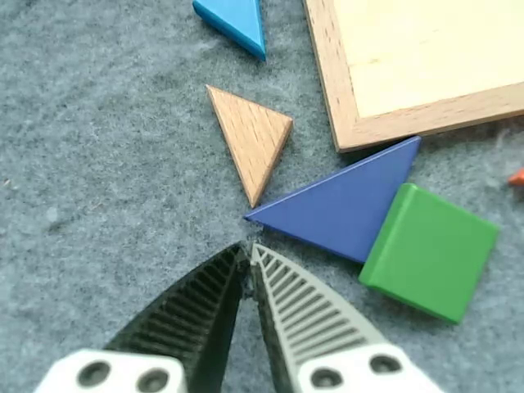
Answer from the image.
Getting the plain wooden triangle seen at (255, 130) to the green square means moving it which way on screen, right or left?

right

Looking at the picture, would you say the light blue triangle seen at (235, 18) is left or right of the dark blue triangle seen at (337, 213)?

left

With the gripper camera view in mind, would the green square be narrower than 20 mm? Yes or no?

no

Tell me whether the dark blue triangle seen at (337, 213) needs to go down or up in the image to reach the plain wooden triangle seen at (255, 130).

up

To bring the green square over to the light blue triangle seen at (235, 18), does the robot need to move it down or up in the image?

up

